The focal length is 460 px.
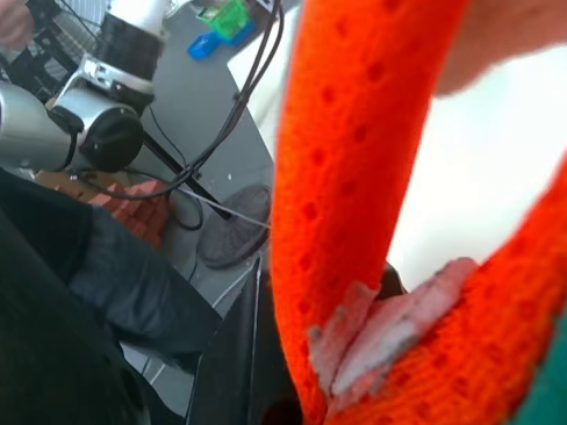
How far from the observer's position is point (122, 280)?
0.626 meters

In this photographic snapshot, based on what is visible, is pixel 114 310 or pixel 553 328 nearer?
pixel 553 328

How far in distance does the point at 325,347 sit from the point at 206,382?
0.86 inches

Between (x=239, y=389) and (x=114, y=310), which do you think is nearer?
(x=239, y=389)

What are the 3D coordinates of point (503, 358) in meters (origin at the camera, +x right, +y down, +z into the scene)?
(0.023, 0.016, 0.048)

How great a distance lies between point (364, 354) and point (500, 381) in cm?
1.5

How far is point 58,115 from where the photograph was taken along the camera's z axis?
1.233 ft

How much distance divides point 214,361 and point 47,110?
361 mm

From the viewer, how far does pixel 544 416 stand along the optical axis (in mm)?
44

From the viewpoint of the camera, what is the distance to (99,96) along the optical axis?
15.69 inches

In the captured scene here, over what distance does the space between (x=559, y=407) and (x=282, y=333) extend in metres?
0.032

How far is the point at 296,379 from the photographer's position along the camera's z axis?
58 mm

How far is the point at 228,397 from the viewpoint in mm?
60

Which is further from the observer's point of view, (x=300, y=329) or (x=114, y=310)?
(x=114, y=310)

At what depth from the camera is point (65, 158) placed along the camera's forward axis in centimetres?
37.7

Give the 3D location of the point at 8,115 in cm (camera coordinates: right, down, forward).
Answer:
(-19.8, -7.0, 33.3)

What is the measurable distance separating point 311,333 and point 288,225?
0.014 meters

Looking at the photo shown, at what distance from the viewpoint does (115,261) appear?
61.4cm

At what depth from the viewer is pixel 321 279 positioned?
58 millimetres

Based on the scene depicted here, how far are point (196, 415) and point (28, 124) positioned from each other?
13.65 inches

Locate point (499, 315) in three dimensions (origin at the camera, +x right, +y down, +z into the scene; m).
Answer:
(0.024, 0.011, 0.050)
